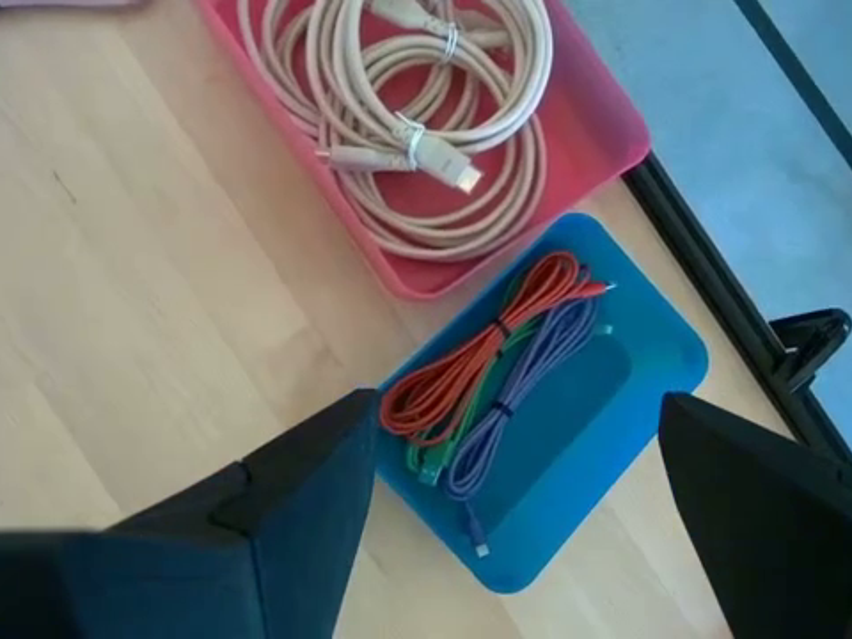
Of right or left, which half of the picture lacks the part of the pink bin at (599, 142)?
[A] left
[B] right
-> [A]
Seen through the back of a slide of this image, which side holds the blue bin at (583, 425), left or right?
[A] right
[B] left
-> [B]
